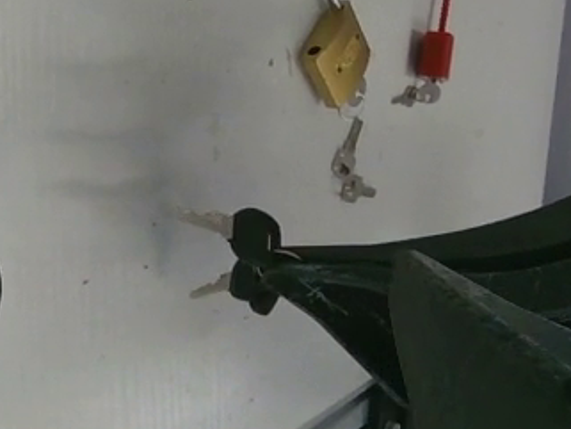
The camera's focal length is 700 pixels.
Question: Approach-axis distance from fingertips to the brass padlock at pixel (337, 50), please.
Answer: 21.6 centimeters.

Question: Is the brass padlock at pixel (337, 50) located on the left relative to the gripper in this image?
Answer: No.

